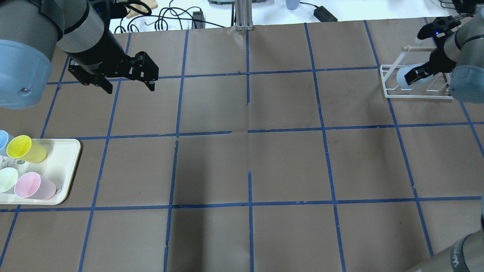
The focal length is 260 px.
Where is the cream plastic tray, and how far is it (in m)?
(59, 163), 0.869 m
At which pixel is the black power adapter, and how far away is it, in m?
(321, 13), 1.164 m
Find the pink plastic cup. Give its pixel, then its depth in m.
(31, 185), 0.799 m
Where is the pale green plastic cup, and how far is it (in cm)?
(9, 176), 81.0 cm
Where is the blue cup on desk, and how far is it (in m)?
(292, 5), 1.191 m
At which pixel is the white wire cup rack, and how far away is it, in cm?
(406, 49), 77.8 cm
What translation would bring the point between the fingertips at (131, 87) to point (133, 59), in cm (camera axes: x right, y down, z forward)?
4.5, -3.2, -9.7
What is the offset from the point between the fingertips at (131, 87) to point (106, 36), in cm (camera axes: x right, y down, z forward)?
2.9, -5.0, -15.8
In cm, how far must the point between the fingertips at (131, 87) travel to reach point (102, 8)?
16.9
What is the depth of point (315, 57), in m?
0.993
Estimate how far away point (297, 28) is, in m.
1.059
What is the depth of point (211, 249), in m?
0.739
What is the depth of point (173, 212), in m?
0.790
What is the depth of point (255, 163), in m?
0.837
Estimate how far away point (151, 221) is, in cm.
77.7
